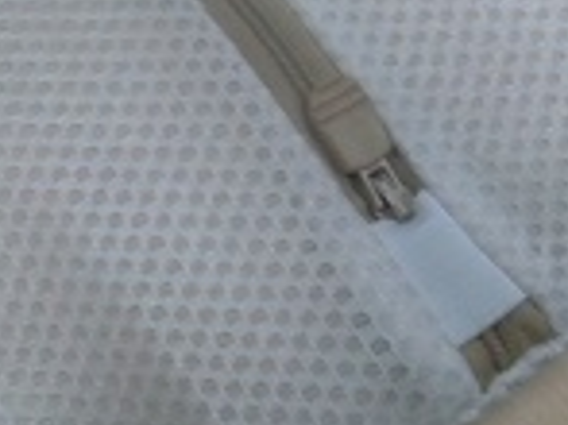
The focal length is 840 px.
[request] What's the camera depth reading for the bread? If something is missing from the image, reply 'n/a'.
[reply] n/a
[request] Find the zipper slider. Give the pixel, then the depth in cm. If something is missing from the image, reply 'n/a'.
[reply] column 361, row 152, 15.2 centimetres
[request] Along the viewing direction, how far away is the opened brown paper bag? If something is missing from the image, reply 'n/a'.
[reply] n/a
